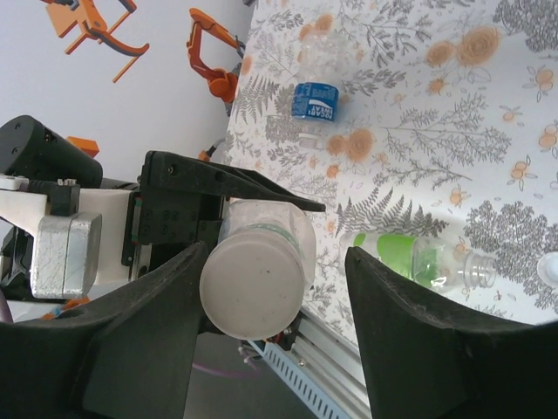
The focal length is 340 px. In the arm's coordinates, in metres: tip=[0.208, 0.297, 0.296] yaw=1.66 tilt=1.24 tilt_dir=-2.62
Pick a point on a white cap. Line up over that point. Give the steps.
White cap: at (257, 284)
Spot straight below the gripper: (298, 253)
Offset right in the image ≈ 0.013 m, after correcting for the viewing angle (in raw pixels, the point is left of the landing spot)
Offset up in the image ≈ -0.012 m
Image right, in the arm's axes = (cos(yaw), sin(yaw)) = (cos(1.66), sin(1.66)) = (-0.089, 0.996)
Image up, in the arm's axes = (-sin(yaw), cos(yaw)) = (-0.996, -0.089)
Move = offset right * image right + offset up * image up = 0.013 * (-0.089, 0.996) + (-0.012) * (-0.996, -0.089) = (0.011, 0.014) m
Target = tip + move = (0.208, 0.297) + (0.011, 0.014) = (0.219, 0.311) m
Distance to move = sqrt(0.011^2 + 0.014^2) = 0.018 m
Lined up to begin with (within 0.02 m)? 0.018 < 0.02, so yes
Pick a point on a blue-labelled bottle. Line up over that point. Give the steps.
Blue-labelled bottle: at (314, 99)
Spot straight below the gripper: (298, 253)
Offset right in the image ≈ -0.193 m, after correcting for the viewing angle (in raw pixels, the point is right of the landing spot)
Offset up in the image ≈ 0.218 m
Image right, in the arm's axes = (cos(yaw), sin(yaw)) = (cos(1.66), sin(1.66)) = (-0.089, 0.996)
Image up, in the arm's axes = (-sin(yaw), cos(yaw)) = (-0.996, -0.089)
Move = offset right * image right + offset up * image up = -0.193 * (-0.089, 0.996) + 0.218 * (-0.996, -0.089) = (-0.200, -0.212) m
Target = tip + move = (0.208, 0.297) + (-0.200, -0.212) = (0.008, 0.085) m
Distance to move = sqrt((-0.200)^2 + (-0.212)^2) = 0.291 m
Lined up to begin with (within 0.02 m)? 0.291 >= 0.02, so no
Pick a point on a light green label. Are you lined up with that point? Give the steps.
Light green label: at (410, 256)
Spot straight below the gripper: (298, 253)
Offset right in the image ≈ -0.068 m, after correcting for the viewing angle (in raw pixels, the point is right of the landing spot)
Offset up in the image ≈ 0.003 m
Image right, in the arm's axes = (cos(yaw), sin(yaw)) = (cos(1.66), sin(1.66)) = (-0.089, 0.996)
Image up, in the arm's axes = (-sin(yaw), cos(yaw)) = (-0.996, -0.089)
Move = offset right * image right + offset up * image up = -0.068 * (-0.089, 0.996) + 0.003 * (-0.996, -0.089) = (0.003, -0.068) m
Target = tip + move = (0.208, 0.297) + (0.003, -0.068) = (0.211, 0.229) m
Distance to move = sqrt(0.003^2 + (-0.068)^2) = 0.068 m
Lined up (within 0.02 m)? 0.068 >= 0.02, so no
